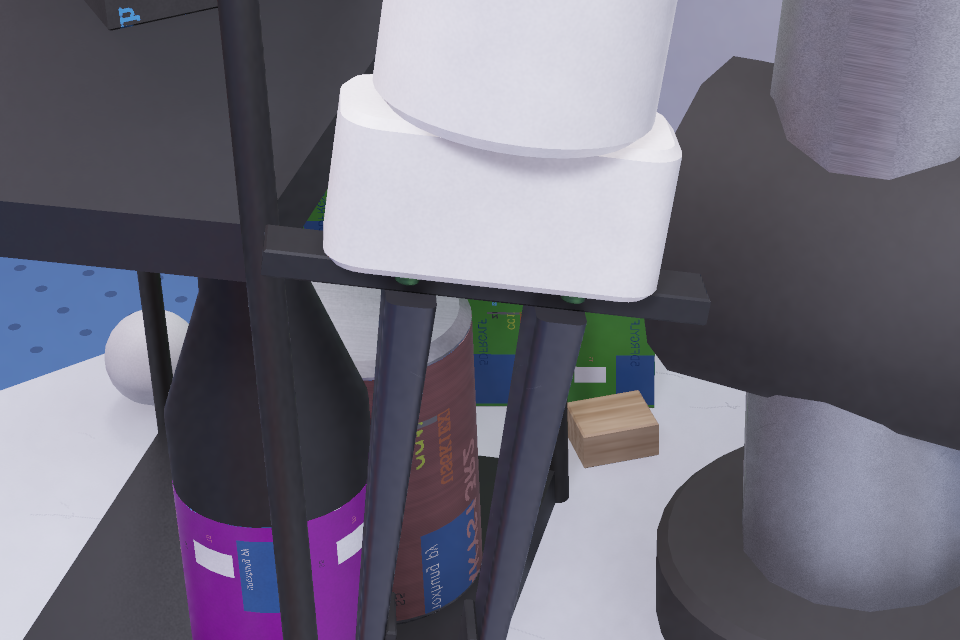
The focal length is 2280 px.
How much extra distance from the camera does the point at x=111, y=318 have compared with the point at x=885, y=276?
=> 153.7 cm
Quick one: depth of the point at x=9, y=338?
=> 219.4 cm
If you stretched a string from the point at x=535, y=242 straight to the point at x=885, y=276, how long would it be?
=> 25.3 cm
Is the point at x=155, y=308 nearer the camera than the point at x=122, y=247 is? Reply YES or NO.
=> NO
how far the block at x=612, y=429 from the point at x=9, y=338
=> 139.4 cm
